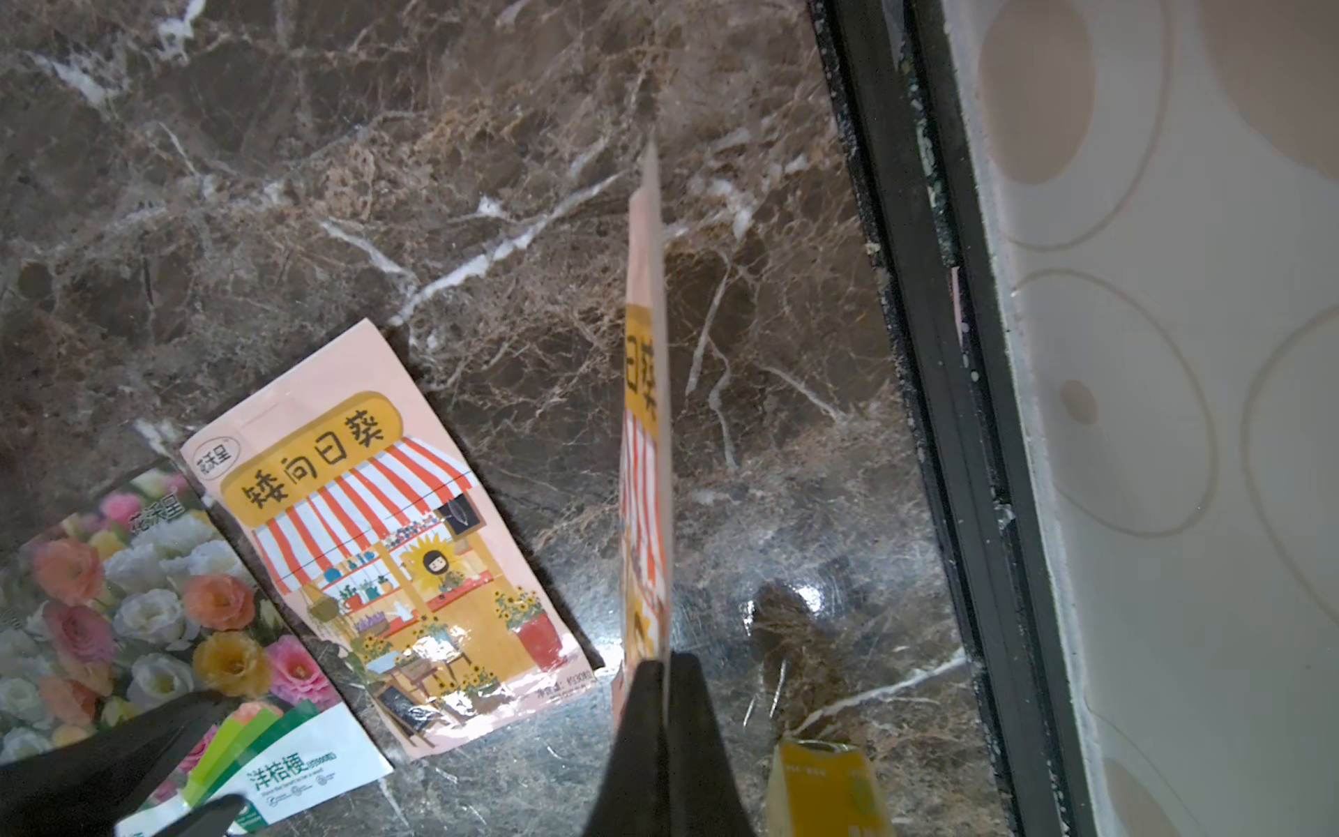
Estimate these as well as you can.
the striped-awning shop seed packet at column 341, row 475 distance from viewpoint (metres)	0.196
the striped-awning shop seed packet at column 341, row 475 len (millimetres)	173
